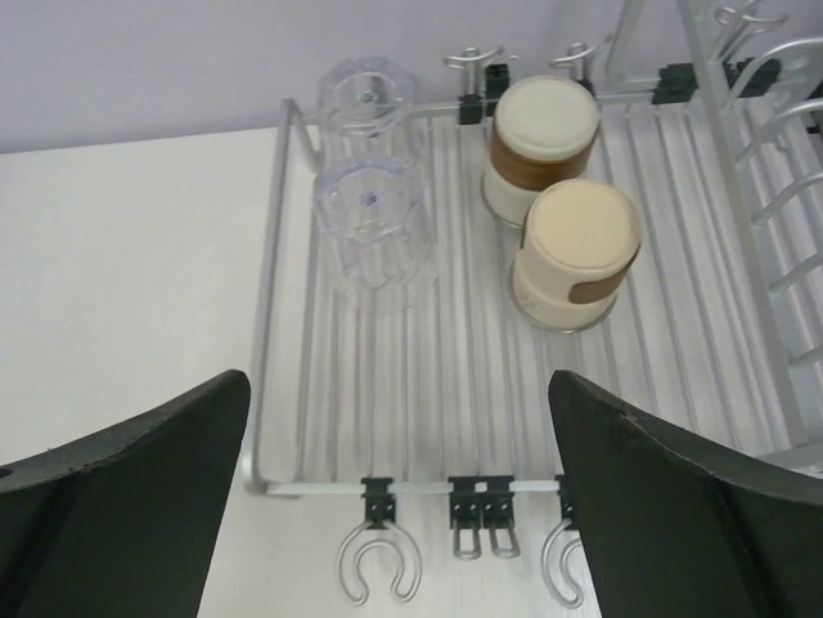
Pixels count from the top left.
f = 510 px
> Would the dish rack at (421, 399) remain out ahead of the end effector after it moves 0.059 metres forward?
Yep.
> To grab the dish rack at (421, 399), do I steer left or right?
Right, no doubt.
